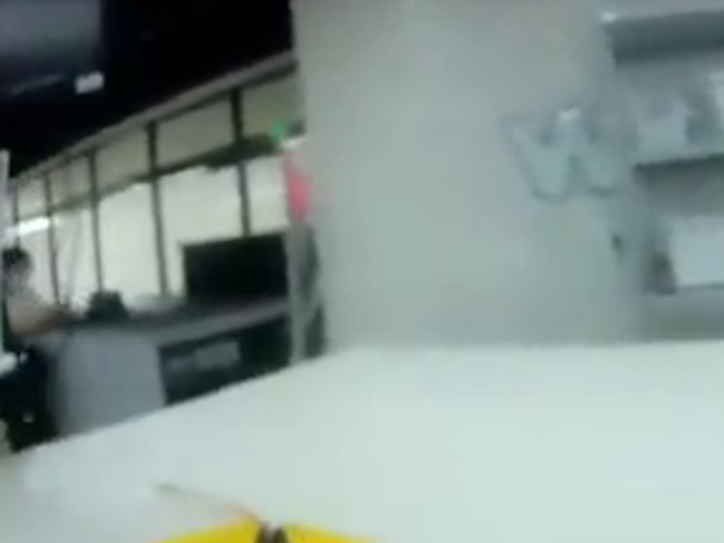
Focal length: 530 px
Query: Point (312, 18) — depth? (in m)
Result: about 2.941 metres
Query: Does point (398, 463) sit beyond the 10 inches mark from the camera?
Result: yes
